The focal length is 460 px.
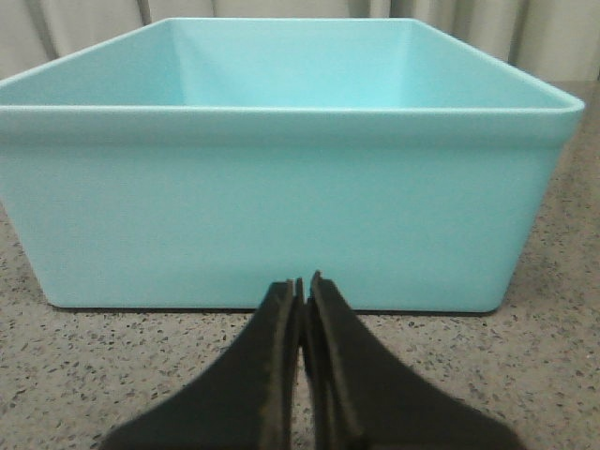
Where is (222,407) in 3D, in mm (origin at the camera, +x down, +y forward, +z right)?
(28, 65, -11)

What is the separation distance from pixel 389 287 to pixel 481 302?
44mm

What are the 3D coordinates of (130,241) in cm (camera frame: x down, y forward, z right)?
(1.6, 19.7, -7.3)

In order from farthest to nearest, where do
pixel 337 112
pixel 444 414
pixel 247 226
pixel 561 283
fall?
1. pixel 561 283
2. pixel 247 226
3. pixel 337 112
4. pixel 444 414

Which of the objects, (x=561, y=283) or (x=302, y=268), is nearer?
(x=302, y=268)

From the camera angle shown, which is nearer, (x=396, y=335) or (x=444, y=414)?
(x=444, y=414)

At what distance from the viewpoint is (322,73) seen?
465mm

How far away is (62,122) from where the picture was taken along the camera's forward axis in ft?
0.55

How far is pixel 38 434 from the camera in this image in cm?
16.4

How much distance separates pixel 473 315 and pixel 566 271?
0.07 m

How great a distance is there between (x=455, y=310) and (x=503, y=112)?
98 millimetres

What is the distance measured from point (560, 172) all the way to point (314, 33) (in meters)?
0.25

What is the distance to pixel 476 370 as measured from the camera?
0.623 ft

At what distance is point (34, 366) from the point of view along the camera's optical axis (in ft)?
0.63

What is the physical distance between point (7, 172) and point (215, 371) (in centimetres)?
15.0

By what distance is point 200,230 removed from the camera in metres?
0.19

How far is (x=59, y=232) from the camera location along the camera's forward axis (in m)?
0.20

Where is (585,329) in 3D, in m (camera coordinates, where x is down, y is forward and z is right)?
(0.057, 0.212, 0.130)

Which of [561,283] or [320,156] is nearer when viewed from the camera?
[320,156]

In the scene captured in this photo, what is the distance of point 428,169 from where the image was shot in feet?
0.58

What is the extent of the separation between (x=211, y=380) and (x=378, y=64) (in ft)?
1.42

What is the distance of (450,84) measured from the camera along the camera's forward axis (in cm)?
32.3

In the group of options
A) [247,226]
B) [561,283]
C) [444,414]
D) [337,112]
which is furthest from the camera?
[561,283]
